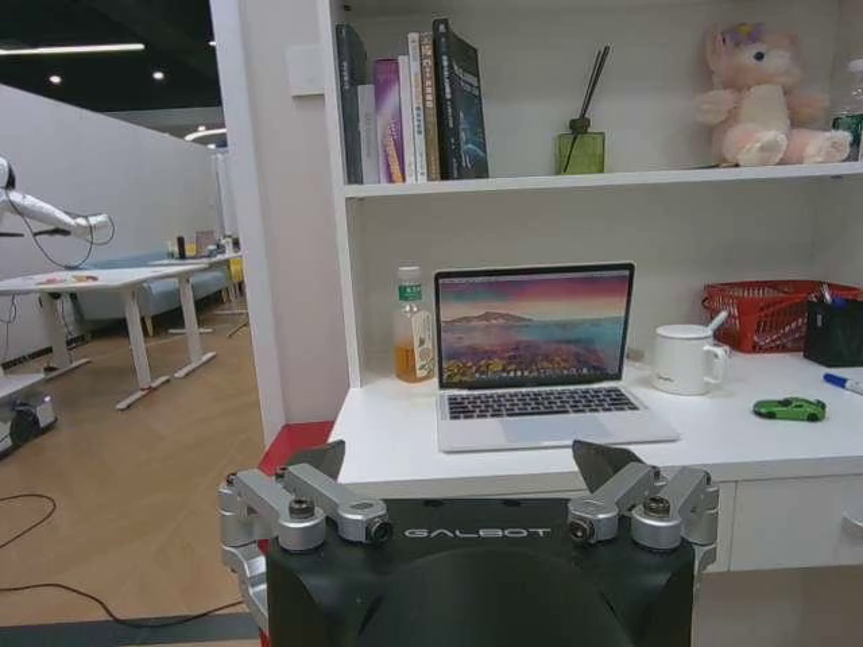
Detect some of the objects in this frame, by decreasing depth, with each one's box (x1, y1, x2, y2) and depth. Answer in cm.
1. white table: [150, 252, 248, 315]; 515.2 cm
2. white table: [0, 264, 216, 410]; 322.0 cm
3. green reed diffuser: [554, 46, 611, 175]; 104.4 cm
4. red plastic basket: [703, 280, 863, 353]; 98.5 cm
5. pink teddy bear: [697, 24, 851, 167]; 95.6 cm
6. clear water bottle: [394, 266, 434, 383]; 92.8 cm
7. book: [433, 19, 489, 179]; 91.9 cm
8. black pen holder: [804, 301, 863, 368]; 90.1 cm
9. book: [357, 85, 380, 183]; 89.8 cm
10. book: [374, 59, 405, 183]; 88.2 cm
11. book: [336, 23, 368, 183]; 88.1 cm
12. book: [398, 55, 417, 183]; 87.8 cm
13. book: [407, 32, 427, 182]; 86.8 cm
14. book: [419, 32, 441, 181]; 86.8 cm
15. silver laptop: [436, 263, 680, 452]; 84.4 cm
16. white mug: [651, 325, 730, 395]; 81.1 cm
17. green toy car: [754, 398, 827, 422]; 71.7 cm
18. white table: [333, 355, 863, 570]; 62.6 cm

